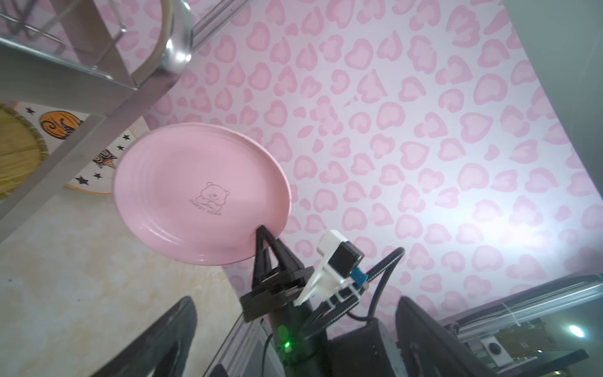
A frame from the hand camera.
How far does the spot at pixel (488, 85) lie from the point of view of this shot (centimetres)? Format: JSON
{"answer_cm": 51.1}
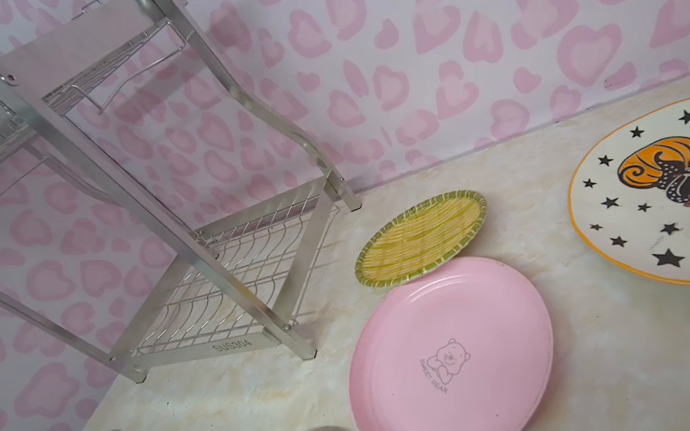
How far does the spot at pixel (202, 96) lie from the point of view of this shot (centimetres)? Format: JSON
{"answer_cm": 70.2}
